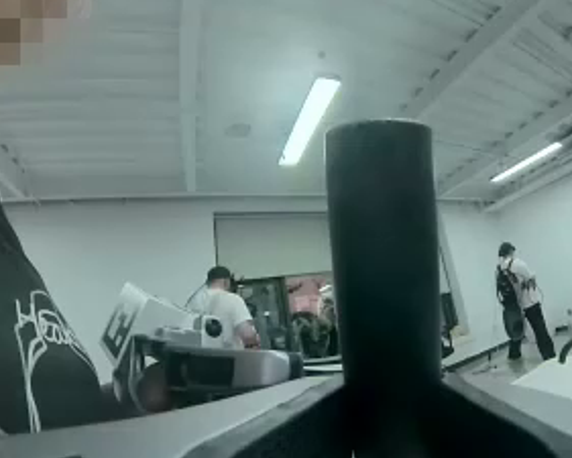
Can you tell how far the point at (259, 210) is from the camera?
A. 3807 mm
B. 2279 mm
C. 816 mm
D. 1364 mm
A. 3807 mm
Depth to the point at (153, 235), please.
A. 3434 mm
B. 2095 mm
A. 3434 mm
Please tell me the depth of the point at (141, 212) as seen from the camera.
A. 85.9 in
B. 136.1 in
B. 136.1 in
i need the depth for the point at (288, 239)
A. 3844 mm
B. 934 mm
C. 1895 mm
A. 3844 mm
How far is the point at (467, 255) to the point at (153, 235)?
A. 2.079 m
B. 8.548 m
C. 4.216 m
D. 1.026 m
C. 4.216 m
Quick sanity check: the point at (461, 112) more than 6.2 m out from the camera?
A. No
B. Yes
A. No
